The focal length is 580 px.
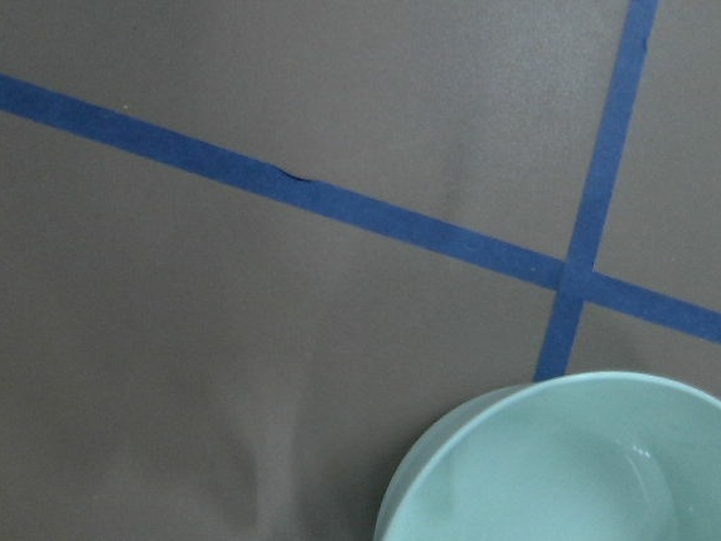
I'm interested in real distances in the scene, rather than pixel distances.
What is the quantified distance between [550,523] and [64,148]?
19.1cm

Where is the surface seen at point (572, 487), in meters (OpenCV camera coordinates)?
(0.069, 0.070, 0.192)

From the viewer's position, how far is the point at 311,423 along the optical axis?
0.180 metres

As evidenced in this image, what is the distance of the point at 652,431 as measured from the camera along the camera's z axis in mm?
181

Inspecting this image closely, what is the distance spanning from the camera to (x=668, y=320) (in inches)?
7.81

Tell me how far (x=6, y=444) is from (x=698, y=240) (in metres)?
0.228

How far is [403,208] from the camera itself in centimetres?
18.6

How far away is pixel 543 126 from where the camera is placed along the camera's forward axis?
0.194m

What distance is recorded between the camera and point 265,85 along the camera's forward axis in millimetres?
180

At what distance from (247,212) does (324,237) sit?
0.025 m

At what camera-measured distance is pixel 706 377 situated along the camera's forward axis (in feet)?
0.660

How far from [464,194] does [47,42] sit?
13.5 centimetres

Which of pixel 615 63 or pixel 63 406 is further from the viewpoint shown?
pixel 615 63

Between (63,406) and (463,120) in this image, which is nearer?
(63,406)

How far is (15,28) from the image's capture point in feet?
0.554

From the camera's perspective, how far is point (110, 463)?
0.561 feet

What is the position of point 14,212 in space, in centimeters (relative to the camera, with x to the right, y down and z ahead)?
(-10.1, -1.7, 16.8)

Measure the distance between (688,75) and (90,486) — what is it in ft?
0.768

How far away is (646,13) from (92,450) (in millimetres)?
227

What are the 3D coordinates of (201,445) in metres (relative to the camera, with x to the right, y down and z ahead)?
(-0.048, 0.052, 0.175)
